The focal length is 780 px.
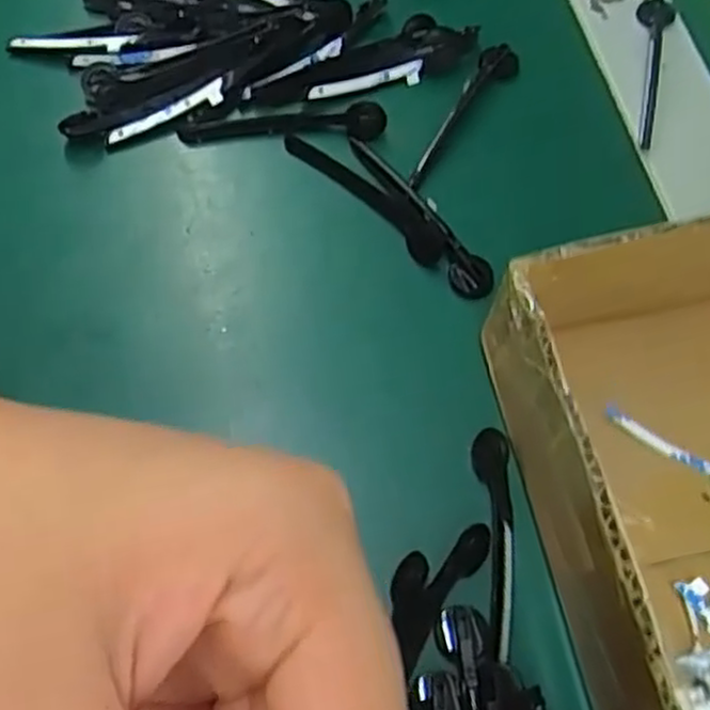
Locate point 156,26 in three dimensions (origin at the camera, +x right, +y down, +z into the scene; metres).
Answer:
(-0.075, -0.124, 0.295)

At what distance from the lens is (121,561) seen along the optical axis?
0.370 ft

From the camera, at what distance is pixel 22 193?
282mm

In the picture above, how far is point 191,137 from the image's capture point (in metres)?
0.285

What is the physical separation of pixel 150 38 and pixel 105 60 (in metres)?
0.019

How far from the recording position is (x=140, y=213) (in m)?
0.275

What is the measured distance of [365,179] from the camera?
27.6cm

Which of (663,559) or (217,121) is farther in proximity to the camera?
(217,121)

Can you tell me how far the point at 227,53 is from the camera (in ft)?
0.942

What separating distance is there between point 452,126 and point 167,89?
0.104 meters

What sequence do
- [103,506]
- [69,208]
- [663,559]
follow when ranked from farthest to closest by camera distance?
[69,208] → [663,559] → [103,506]

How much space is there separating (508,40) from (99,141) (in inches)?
6.24

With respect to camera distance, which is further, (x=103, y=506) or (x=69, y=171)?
(x=69, y=171)

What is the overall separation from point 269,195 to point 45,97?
0.312 ft

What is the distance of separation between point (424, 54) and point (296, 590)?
233 mm

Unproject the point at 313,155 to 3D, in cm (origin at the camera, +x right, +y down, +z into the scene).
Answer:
(-1.5, -7.2, 28.1)

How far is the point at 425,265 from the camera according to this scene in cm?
26.5

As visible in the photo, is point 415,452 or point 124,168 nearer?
point 415,452

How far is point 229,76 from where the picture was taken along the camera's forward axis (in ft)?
0.933

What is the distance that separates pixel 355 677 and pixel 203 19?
0.255 metres

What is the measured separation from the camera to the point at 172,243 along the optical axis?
0.270 m

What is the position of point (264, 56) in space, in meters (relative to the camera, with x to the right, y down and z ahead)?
(-0.033, -0.110, 0.288)

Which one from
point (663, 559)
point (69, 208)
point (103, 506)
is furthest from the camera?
point (69, 208)
